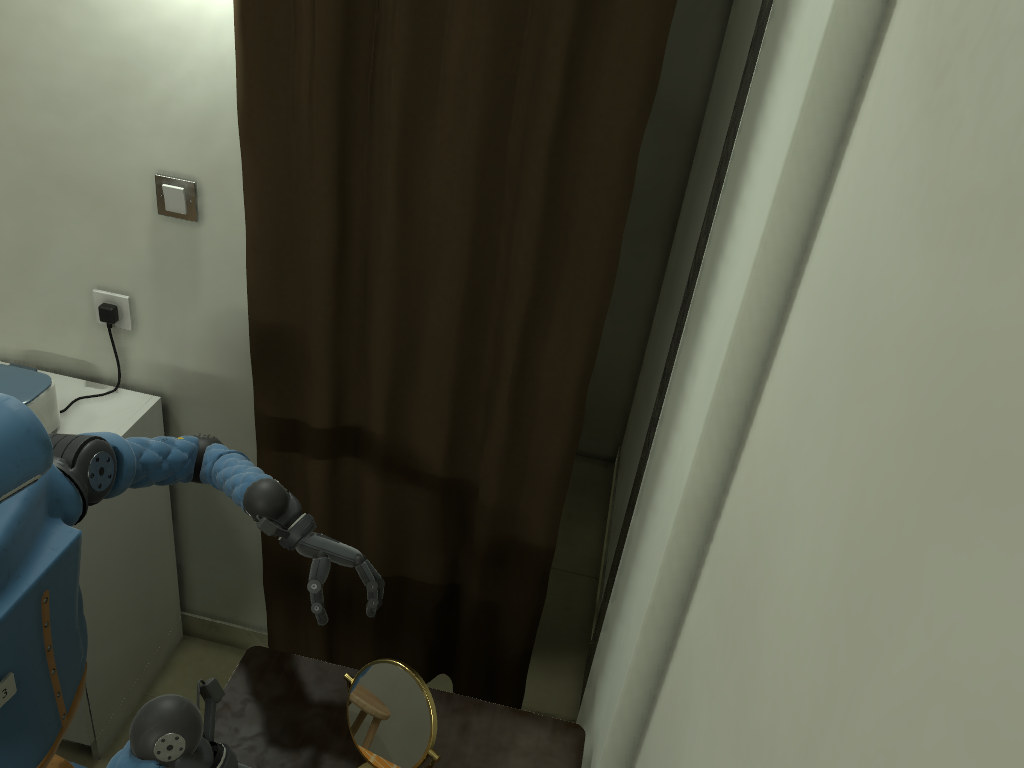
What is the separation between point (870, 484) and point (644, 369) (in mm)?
2444

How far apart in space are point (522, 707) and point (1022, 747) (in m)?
2.205

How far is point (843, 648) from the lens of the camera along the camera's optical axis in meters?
0.523

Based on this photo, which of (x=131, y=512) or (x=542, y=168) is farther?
(x=131, y=512)

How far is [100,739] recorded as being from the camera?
81.70 inches

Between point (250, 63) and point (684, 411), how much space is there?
960 mm

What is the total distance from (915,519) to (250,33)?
54.52 inches

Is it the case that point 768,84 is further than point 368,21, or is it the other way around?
point 368,21

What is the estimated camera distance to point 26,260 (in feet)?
6.240

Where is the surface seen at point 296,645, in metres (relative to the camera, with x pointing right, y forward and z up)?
(-0.562, 2.280, -0.682)

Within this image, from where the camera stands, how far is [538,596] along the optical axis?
204.4 cm

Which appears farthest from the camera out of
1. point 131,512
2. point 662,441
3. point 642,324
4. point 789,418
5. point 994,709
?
point 642,324

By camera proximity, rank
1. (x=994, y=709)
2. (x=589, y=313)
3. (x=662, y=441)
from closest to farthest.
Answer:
(x=994, y=709), (x=662, y=441), (x=589, y=313)

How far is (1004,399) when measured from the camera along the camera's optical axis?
390 mm

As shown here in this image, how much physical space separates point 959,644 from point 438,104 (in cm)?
133.5

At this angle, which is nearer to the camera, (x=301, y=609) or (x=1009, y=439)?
(x=1009, y=439)

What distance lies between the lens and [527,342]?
5.642ft

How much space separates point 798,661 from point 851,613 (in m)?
0.099

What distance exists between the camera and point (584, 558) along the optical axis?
2.920m

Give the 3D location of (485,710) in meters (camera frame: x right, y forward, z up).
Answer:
(-0.045, 1.486, -0.555)

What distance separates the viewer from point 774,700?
64.2 cm

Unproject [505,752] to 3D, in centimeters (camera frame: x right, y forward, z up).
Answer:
(-1.1, 142.3, -60.0)

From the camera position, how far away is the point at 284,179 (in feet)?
5.320
